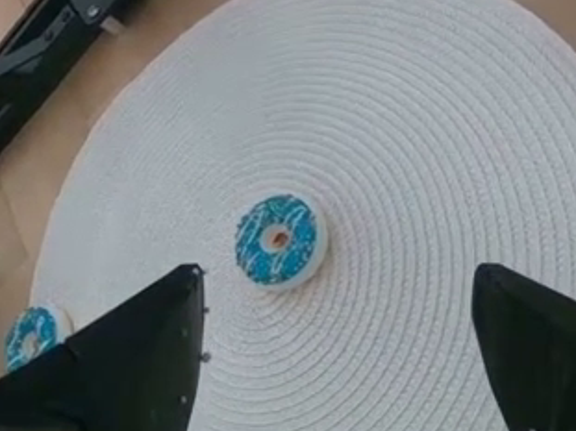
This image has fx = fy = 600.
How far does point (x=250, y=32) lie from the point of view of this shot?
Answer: 38 centimetres
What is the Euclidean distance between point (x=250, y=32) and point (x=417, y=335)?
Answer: 22 centimetres
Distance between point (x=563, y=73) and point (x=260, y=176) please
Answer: 16 centimetres
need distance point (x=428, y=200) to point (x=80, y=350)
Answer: 23 centimetres
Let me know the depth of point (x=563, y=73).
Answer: 26 centimetres
